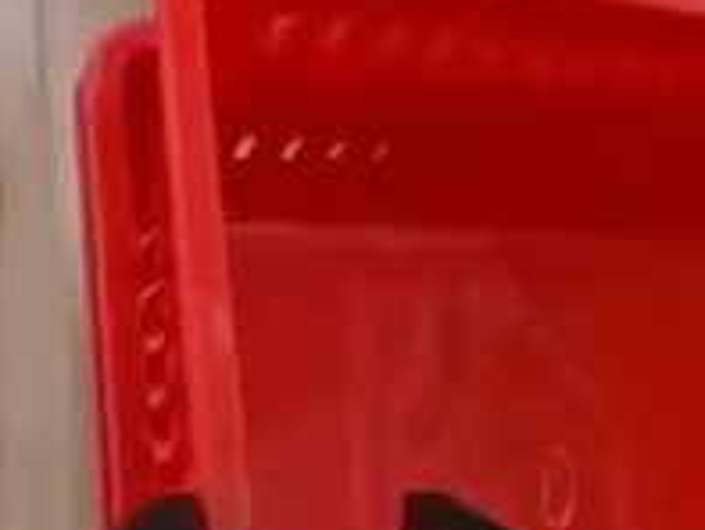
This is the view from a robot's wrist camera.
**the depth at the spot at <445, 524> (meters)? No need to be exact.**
0.10 meters

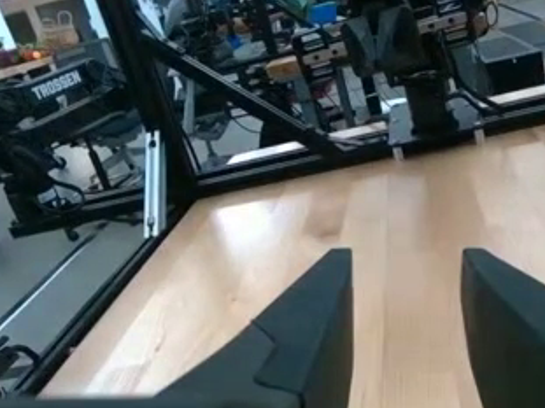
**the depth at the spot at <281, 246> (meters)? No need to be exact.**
0.60 meters

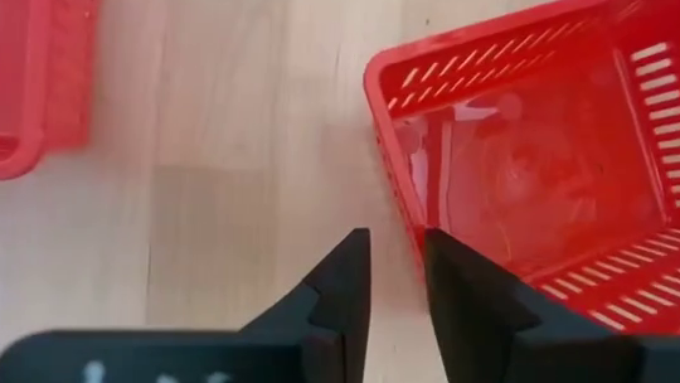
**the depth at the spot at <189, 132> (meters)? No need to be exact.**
0.15 meters

